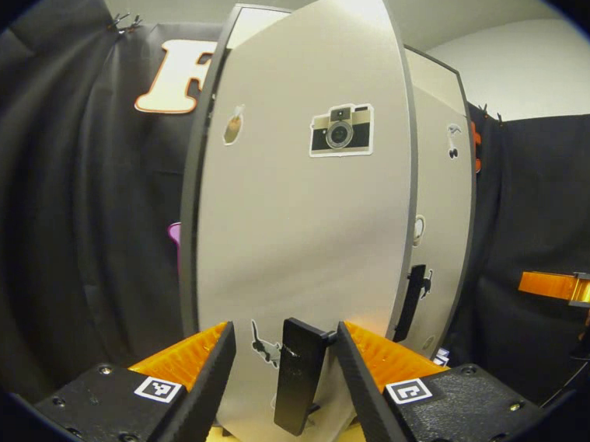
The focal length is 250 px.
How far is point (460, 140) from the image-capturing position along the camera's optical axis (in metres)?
0.38

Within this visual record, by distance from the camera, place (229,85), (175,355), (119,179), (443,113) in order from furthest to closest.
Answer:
(119,179) → (443,113) → (229,85) → (175,355)

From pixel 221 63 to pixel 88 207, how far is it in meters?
0.50

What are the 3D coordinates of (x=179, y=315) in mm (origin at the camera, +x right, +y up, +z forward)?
(-314, -297, 586)

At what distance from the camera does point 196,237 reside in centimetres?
26.8

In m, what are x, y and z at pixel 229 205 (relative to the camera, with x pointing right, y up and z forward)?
(-0.061, 0.016, 0.226)

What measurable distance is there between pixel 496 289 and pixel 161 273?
1397 mm

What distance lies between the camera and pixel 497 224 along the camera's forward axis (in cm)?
91.4

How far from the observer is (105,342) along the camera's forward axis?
479 mm

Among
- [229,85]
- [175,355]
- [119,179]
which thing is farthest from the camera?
[119,179]

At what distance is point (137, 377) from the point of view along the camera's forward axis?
60 millimetres

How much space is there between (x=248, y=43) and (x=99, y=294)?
70.8cm

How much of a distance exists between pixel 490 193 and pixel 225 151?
121.2 centimetres

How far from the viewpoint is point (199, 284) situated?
0.27 metres

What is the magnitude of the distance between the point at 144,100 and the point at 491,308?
1.64 m

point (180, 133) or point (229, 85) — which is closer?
point (229, 85)

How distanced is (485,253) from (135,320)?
4.649 feet

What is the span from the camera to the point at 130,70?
17.81 inches

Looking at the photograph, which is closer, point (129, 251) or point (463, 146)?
point (463, 146)

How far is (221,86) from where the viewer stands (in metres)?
0.26

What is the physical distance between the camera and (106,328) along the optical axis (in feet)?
1.61

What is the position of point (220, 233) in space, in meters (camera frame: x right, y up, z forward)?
(-0.073, -0.014, 0.235)
